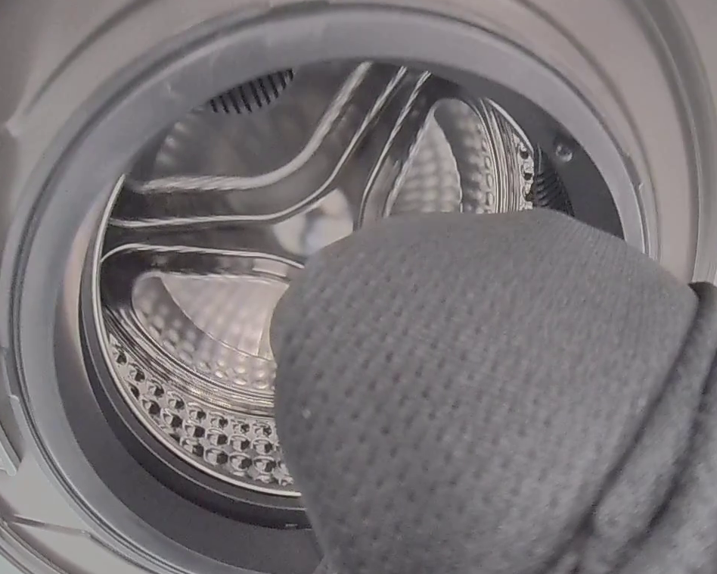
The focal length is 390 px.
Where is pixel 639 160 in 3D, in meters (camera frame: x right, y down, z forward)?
(0.137, -0.064, 0.155)

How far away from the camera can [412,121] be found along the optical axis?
0.409 m

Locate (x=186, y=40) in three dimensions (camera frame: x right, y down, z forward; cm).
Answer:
(-5.3, -6.8, 10.1)

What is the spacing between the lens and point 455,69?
0.124 metres

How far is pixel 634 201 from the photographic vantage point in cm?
15.8

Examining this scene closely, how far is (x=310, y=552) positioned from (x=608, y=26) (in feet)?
1.128

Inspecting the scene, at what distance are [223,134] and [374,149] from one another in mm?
153

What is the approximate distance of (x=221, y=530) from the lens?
226 millimetres

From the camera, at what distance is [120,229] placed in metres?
0.390

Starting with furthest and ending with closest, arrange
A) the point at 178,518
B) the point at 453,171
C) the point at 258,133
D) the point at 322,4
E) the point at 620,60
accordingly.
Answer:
the point at 453,171 → the point at 258,133 → the point at 178,518 → the point at 620,60 → the point at 322,4

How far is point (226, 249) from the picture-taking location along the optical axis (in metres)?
0.419

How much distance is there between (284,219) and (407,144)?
15.4 cm

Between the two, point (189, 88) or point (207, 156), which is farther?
point (207, 156)

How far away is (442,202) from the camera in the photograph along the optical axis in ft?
1.551

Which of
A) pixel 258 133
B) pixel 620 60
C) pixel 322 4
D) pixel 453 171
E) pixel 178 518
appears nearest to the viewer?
pixel 322 4

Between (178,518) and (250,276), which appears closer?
(178,518)

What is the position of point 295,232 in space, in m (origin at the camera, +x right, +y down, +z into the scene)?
(-0.067, -0.057, 0.422)

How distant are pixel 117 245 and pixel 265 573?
335 millimetres

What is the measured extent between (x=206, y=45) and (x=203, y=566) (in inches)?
9.39

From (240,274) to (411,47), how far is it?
0.355m

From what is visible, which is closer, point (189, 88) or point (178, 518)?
point (189, 88)

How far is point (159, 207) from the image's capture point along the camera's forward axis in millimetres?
391

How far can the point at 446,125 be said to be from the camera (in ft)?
1.425
